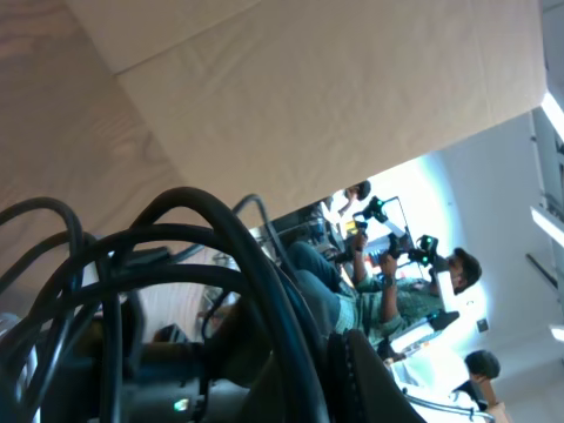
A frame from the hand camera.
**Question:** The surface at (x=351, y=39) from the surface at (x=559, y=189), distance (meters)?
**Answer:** Approximately 3.505 m

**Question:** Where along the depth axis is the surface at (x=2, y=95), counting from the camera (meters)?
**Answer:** Approximately 0.480 m

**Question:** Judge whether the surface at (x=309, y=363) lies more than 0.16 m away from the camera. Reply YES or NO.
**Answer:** NO

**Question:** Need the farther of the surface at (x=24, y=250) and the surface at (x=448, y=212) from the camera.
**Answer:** The surface at (x=448, y=212)

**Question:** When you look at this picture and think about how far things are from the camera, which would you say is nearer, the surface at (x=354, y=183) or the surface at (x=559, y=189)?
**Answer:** The surface at (x=354, y=183)

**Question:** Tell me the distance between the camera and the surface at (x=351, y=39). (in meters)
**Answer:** Approximately 0.704 m

